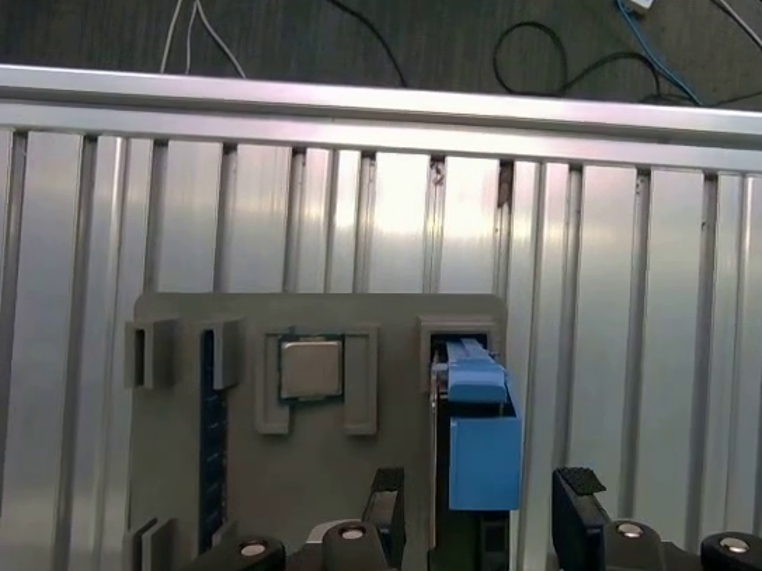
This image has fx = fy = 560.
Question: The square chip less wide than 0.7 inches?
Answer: No.

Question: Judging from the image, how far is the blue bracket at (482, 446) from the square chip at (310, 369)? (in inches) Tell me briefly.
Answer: Approximately 6.4 inches.

